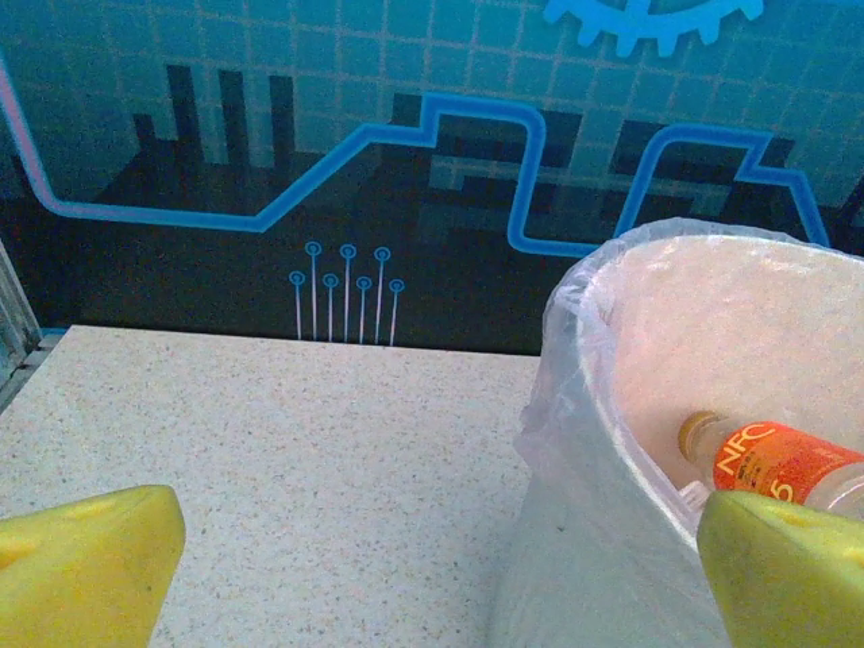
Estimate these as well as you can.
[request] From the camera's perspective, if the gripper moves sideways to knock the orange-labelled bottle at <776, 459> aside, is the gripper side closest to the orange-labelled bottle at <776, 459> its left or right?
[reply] Right
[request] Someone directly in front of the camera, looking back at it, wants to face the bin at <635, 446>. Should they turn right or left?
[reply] Left
